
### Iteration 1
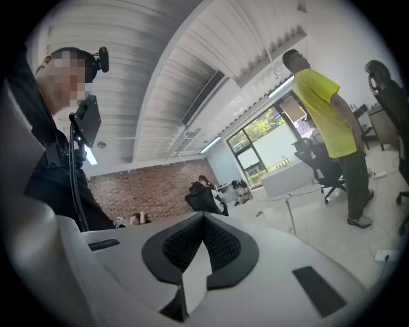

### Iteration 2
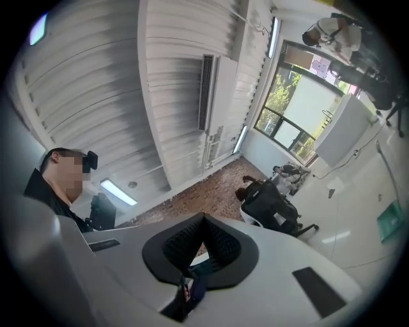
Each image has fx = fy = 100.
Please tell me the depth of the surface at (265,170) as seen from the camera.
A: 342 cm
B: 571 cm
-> B
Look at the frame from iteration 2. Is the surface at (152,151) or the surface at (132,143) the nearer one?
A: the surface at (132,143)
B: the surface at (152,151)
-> A
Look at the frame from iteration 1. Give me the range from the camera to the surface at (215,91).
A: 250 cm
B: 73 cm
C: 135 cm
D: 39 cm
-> A
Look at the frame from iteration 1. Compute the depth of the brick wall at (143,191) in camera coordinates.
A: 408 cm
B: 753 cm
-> A
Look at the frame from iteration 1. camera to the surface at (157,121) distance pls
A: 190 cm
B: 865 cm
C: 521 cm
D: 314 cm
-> D
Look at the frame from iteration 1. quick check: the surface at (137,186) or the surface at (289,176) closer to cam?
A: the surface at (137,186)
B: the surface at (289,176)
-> B
